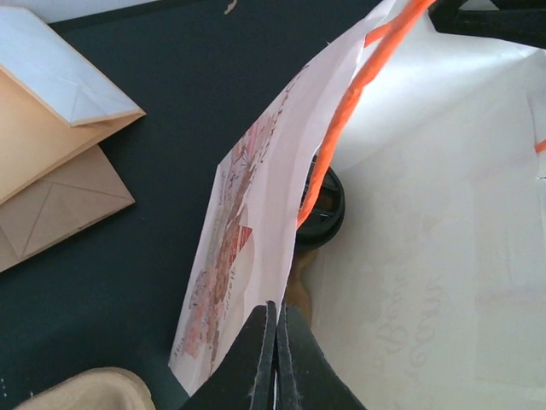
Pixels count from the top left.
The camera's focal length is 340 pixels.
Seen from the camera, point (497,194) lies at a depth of 187 mm.
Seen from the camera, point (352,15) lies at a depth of 567 mm.
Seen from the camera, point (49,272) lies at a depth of 328 mm.
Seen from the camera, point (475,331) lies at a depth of 183 mm.
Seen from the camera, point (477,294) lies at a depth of 188 mm.
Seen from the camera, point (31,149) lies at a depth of 340 mm.
